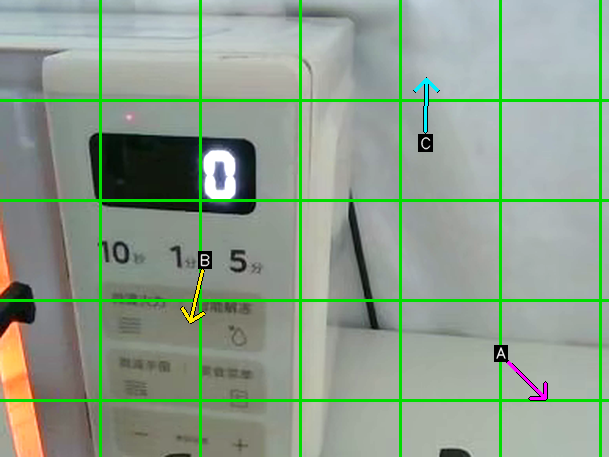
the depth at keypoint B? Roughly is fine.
~21 centimetres
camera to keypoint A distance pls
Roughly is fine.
~45 centimetres
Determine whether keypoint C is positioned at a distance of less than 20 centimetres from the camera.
no
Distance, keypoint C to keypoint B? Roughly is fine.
~30 centimetres
